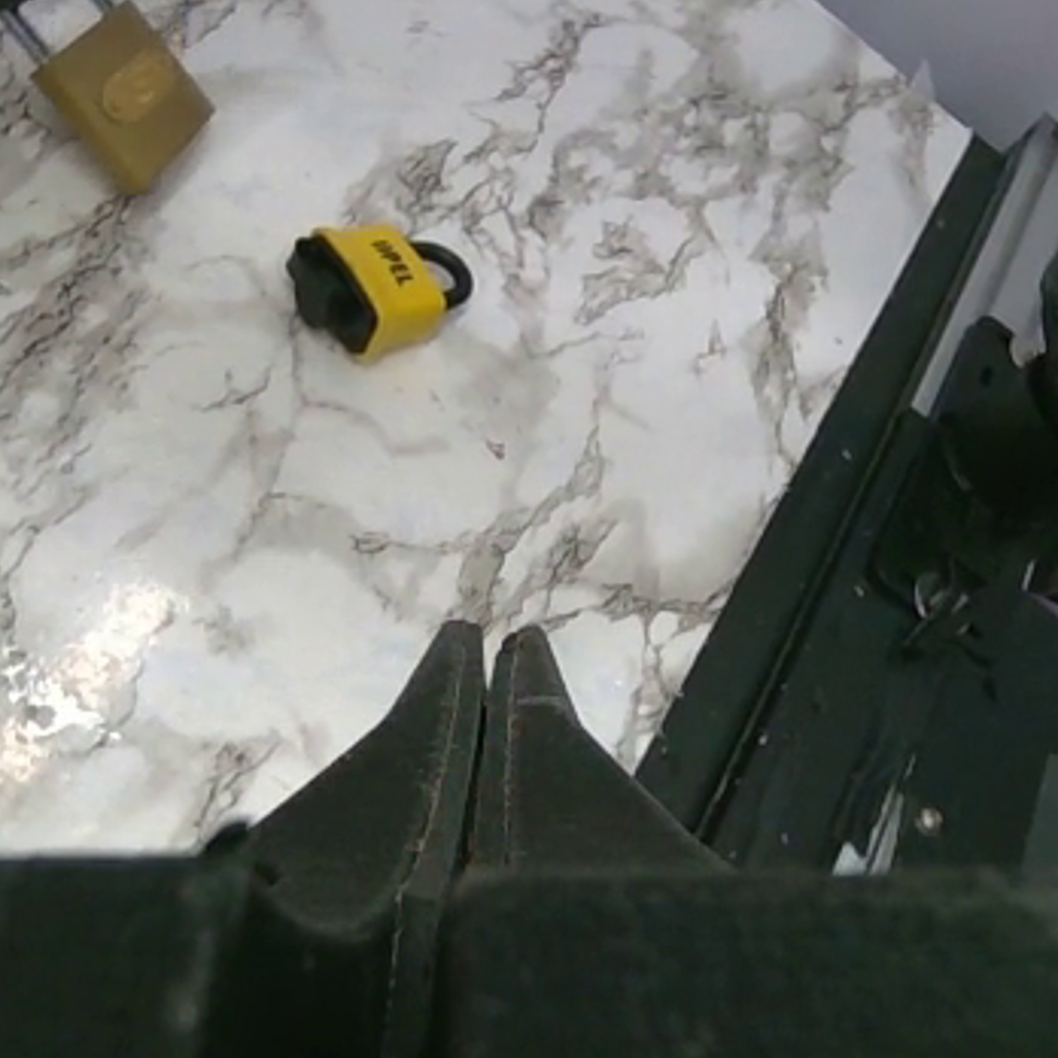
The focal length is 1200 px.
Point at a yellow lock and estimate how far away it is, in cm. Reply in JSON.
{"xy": [372, 290], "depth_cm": 42.7}
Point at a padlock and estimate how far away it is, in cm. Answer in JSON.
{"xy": [117, 83], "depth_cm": 41.4}
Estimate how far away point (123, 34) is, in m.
0.42
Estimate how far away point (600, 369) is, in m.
0.50
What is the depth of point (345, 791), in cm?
9.2
